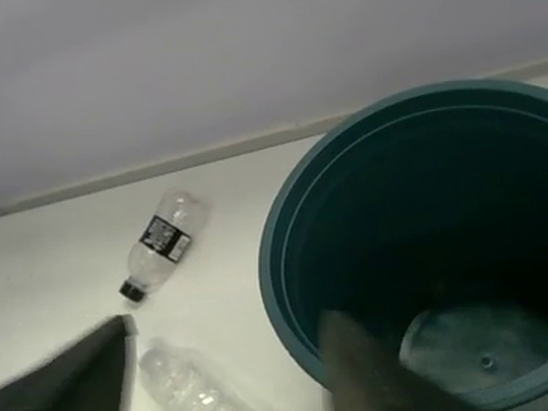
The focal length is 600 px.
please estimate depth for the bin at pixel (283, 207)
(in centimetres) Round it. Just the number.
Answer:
41
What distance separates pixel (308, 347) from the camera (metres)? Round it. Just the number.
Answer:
0.35
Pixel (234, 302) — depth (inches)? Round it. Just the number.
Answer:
27
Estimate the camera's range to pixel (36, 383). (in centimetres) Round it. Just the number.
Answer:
9
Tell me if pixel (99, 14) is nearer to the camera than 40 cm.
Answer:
Nope
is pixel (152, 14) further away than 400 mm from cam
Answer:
Yep
